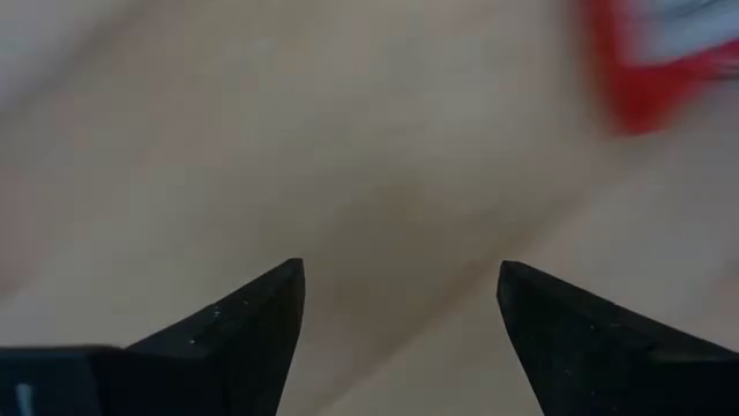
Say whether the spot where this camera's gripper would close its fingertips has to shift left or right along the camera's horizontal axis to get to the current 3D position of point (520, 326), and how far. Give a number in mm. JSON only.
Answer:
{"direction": "right", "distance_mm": 26}

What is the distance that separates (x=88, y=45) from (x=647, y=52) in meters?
0.18

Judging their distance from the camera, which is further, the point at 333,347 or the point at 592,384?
the point at 333,347

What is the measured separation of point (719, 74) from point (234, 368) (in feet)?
0.55

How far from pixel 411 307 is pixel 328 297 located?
3.0 centimetres

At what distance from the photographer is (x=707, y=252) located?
130mm

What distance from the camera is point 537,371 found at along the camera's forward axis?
0.09 m

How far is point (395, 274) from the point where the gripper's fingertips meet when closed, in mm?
21

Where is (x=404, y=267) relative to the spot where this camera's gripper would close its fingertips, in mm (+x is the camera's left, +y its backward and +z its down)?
(-1, -21, 0)

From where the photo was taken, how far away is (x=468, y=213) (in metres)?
0.13

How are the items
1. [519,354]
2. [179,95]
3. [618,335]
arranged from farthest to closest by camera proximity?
1. [179,95]
2. [519,354]
3. [618,335]

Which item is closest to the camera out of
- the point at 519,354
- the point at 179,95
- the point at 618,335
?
the point at 618,335

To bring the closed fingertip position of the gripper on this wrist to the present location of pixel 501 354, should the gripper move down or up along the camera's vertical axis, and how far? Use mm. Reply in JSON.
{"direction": "down", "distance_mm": 32}

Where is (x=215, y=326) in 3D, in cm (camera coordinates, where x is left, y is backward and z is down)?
(2.7, -6.5, 2.0)

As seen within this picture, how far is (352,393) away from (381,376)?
12 mm

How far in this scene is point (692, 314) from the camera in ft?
0.43

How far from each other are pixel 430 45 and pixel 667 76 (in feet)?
0.27

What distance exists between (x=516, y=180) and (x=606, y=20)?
6.0 cm

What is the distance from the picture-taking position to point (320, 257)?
13.0cm

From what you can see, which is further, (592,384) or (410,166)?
(410,166)

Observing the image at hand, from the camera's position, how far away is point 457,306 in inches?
5.19

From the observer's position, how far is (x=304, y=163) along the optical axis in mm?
126

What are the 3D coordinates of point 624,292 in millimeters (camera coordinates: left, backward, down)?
(-90, -132, 29)

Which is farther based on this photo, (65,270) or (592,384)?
(65,270)

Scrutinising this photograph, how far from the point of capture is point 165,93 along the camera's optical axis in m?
0.12

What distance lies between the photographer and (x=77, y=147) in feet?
0.41

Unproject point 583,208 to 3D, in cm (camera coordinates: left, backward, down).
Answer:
(-7.3, -12.8, -0.1)
